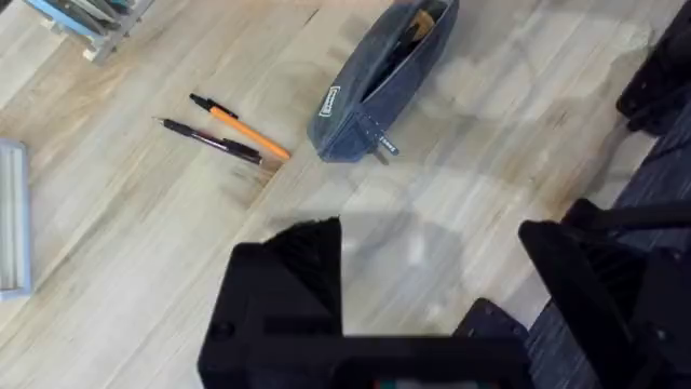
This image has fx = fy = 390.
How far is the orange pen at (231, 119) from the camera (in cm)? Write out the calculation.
Actual span ≈ 14.4 cm
Opposite edges: (191, 94), (289, 156)
Span in the image = √((289 - 191)² + (156 - 94)²) = 116 px
Depth = focal length × actual span / span in the image = 390 × 14.4 / 116 = 48.4 cm
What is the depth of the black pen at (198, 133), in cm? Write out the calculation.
Actual span ≈ 14.2 cm
Opposite edges: (157, 117), (261, 159)
Span in the image = √((261 - 157)² + (159 - 117)²) = 112 px
Depth = focal length × actual span / span in the image = 390 × 14.2 / 112 = 49.4 cm
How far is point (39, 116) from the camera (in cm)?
48.6
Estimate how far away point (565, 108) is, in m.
0.502
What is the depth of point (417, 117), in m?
0.497
